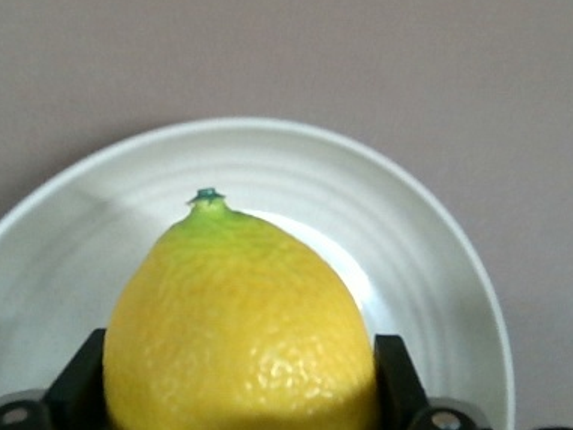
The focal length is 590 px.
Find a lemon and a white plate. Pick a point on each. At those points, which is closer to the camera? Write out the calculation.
Lemon: at (241, 387), depth ≈ 11.1 cm
White plate: at (44, 278), depth ≈ 17.3 cm
Compare the depths: 11.1 < 17.3
Closer to the camera: lemon
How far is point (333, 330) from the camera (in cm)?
12.4
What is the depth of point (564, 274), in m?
0.261
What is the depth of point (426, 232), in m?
0.209
